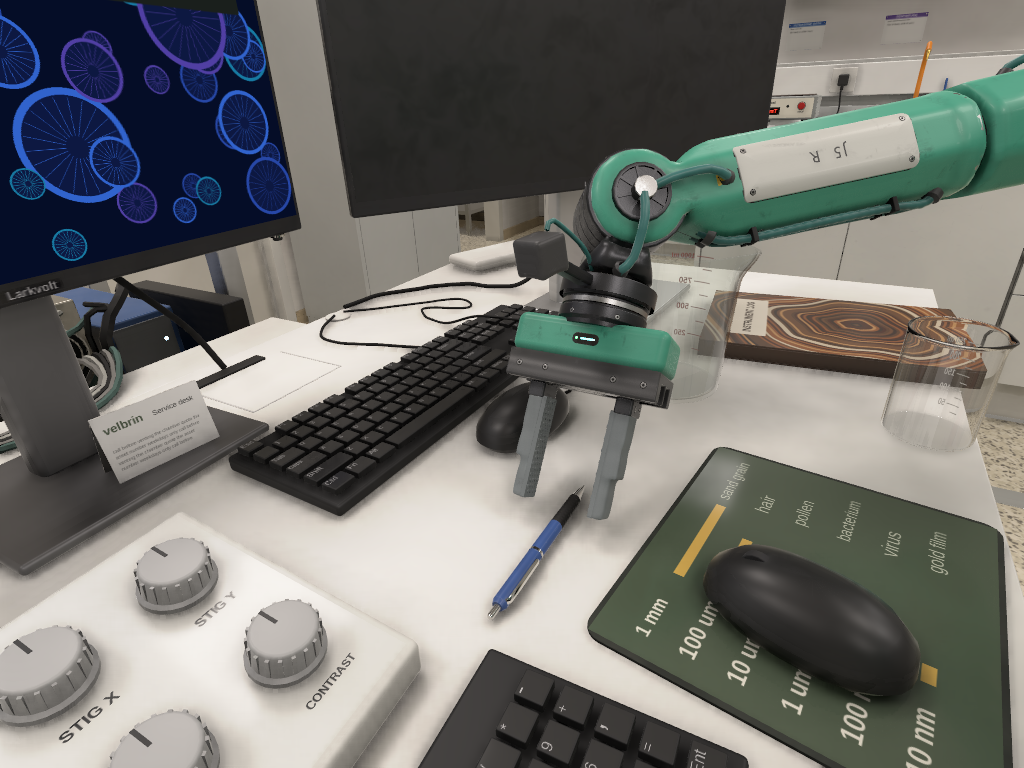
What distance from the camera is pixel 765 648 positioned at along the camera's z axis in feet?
1.010

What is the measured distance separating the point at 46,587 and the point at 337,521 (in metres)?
0.186

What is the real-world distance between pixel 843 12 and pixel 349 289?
3434mm

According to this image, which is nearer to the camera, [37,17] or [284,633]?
[284,633]

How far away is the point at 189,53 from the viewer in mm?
473

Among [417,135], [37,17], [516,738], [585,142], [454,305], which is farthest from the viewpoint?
[454,305]

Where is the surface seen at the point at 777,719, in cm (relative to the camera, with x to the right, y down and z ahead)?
(12.9, 16.3, 27.5)

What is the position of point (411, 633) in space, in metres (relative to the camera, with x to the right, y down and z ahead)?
(-0.058, 0.145, 0.331)

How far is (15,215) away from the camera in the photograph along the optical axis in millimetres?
389

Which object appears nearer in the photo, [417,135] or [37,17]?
[37,17]

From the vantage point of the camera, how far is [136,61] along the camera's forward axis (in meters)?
0.438

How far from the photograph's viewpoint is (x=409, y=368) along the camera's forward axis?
613mm

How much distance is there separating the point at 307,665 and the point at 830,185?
1.433 ft

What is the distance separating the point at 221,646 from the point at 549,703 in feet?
0.543

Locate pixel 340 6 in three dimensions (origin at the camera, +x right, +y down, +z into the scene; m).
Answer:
(-0.157, -0.347, 0.522)

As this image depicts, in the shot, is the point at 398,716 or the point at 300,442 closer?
the point at 398,716

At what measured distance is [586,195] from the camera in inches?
15.25

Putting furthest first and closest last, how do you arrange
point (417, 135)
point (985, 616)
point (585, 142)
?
1. point (585, 142)
2. point (417, 135)
3. point (985, 616)

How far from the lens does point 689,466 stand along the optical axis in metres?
0.468

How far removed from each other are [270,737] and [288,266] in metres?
2.852

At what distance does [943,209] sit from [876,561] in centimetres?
180.3

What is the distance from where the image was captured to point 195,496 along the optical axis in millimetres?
456

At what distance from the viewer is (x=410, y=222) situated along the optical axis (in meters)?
2.853
